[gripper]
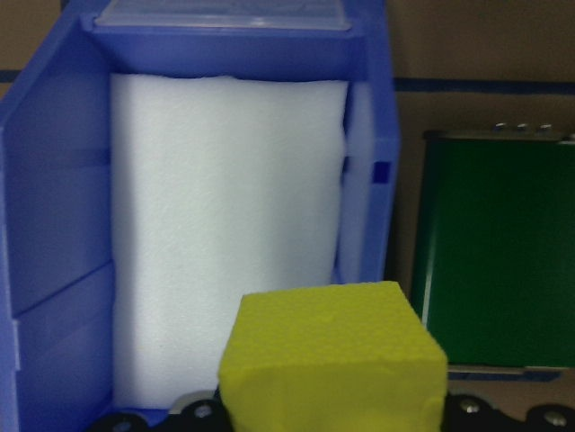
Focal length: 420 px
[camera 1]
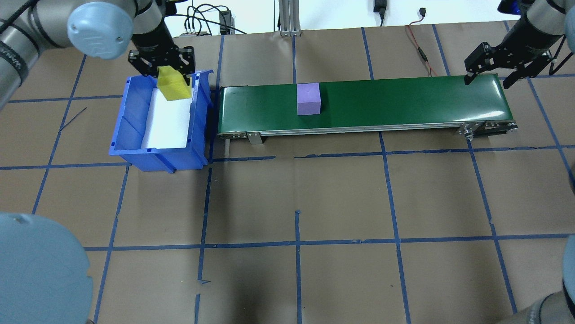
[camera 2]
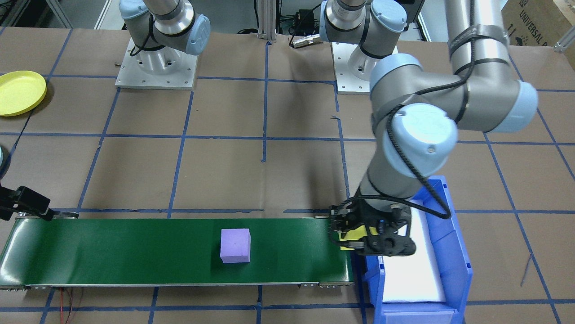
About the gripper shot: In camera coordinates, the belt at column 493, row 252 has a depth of 27cm.
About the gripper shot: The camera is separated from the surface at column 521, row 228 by 27cm.
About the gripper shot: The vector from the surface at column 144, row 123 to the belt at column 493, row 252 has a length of 26cm.
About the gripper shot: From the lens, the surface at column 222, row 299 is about 32cm away.
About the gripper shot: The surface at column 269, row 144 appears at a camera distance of 30cm.
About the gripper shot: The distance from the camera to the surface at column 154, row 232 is 31cm.
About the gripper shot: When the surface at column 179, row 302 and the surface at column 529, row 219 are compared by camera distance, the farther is the surface at column 179, row 302.
